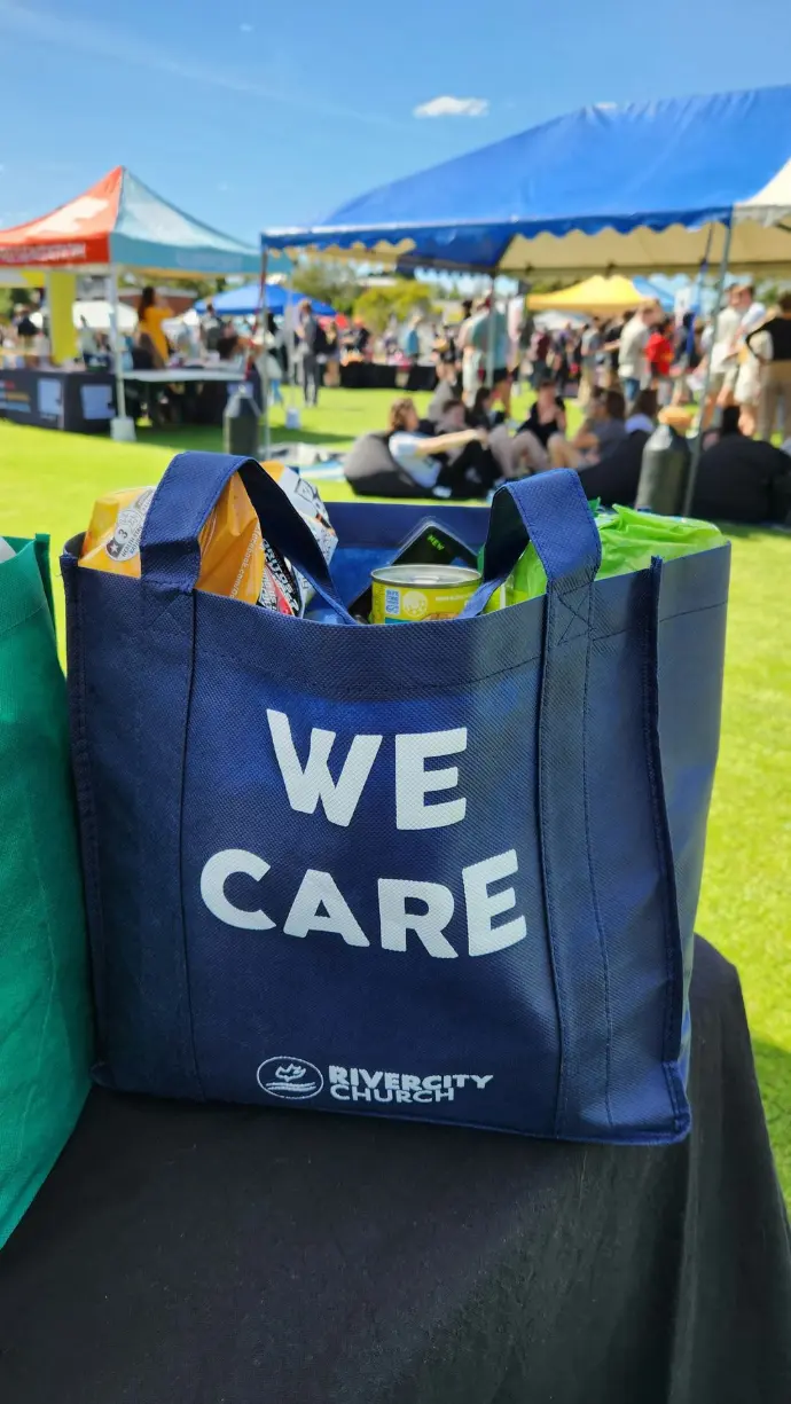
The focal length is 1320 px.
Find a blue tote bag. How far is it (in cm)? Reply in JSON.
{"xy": [394, 824], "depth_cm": 77.8}
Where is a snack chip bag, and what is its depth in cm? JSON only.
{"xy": [218, 547], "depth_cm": 84.2}
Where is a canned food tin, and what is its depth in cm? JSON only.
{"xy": [421, 593], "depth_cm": 96.4}
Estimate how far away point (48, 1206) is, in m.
0.80
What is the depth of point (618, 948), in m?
0.86
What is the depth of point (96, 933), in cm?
86.2
